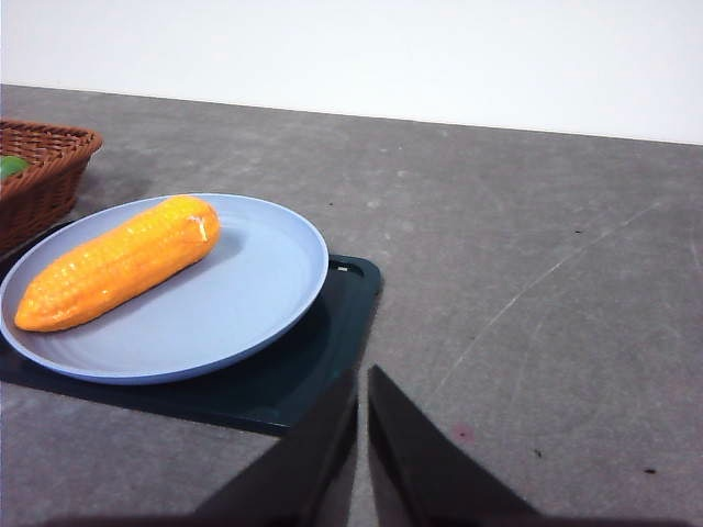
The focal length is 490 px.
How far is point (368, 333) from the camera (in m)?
0.314
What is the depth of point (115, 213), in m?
0.372
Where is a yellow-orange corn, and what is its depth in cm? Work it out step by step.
Location: (130, 258)
Edge pixels: (98, 236), (131, 297)
Apparent size = √((131 − 98)² + (297 − 236)²) = 69 px
Physical size ≈ 4.3 cm
Distance = focal length × physical size / apparent size = 490 × 4.3 / 69 = 30.5 cm
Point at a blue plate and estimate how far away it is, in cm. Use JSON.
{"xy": [235, 301], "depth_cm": 32.5}
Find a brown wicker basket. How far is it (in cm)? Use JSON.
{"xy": [37, 194], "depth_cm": 37.7}
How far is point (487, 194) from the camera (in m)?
0.496
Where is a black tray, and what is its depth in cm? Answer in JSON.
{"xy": [261, 394], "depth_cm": 26.2}
